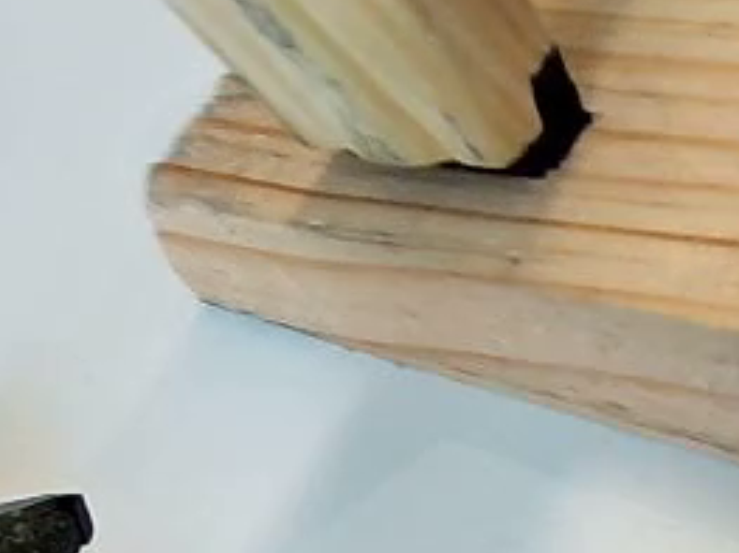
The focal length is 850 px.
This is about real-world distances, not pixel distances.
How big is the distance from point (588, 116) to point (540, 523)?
59 mm

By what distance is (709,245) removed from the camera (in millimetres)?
104

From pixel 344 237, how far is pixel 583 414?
0.04 metres

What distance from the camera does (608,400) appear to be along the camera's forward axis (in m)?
0.12

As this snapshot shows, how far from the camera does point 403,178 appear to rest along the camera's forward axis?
133 millimetres

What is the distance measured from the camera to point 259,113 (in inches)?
6.18

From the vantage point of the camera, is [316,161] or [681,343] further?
[316,161]

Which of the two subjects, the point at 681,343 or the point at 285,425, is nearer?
the point at 681,343

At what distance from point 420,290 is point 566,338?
0.02 m

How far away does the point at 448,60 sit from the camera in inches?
4.17

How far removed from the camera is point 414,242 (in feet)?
0.41

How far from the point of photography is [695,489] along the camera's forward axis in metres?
0.11

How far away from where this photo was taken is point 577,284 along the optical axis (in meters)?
0.11

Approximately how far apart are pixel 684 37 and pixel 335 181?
0.181ft

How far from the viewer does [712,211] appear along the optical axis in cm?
10.7

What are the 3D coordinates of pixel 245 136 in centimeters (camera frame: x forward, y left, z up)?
(15.4, 2.0, 2.3)

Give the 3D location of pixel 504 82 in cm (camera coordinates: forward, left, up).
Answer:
(11.2, -1.7, 2.3)

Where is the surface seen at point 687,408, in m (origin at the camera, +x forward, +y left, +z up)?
(0.109, -0.042, -0.017)

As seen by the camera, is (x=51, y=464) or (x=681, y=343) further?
(x=51, y=464)

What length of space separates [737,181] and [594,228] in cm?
1.9
